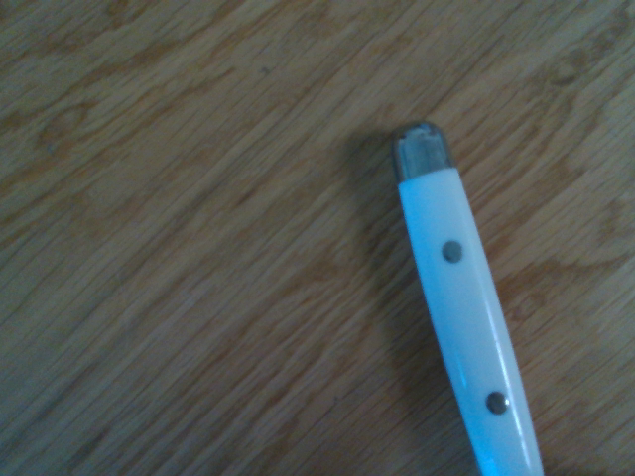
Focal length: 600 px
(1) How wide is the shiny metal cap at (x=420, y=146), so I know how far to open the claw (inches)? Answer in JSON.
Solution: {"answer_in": 0.5}
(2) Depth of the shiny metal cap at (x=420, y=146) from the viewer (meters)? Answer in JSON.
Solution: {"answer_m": 0.139}
